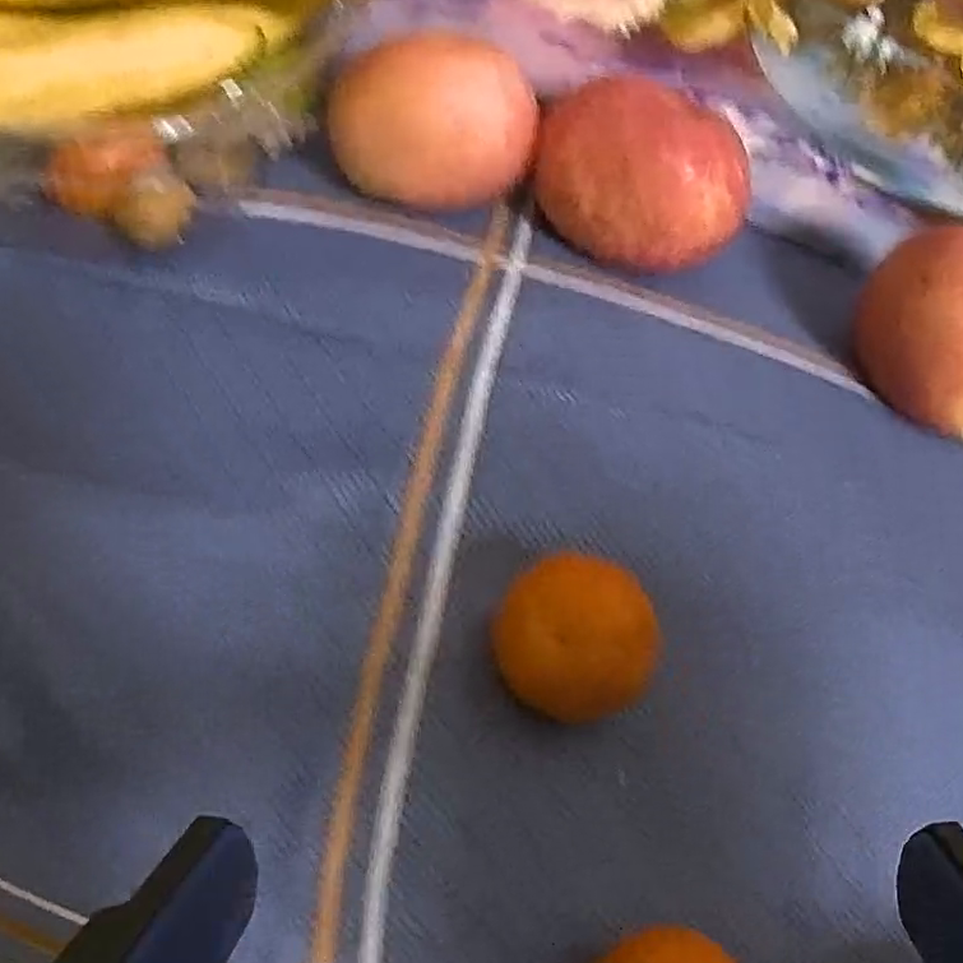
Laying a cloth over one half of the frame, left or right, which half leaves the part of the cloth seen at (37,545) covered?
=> left
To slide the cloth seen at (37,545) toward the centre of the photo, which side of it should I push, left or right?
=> left
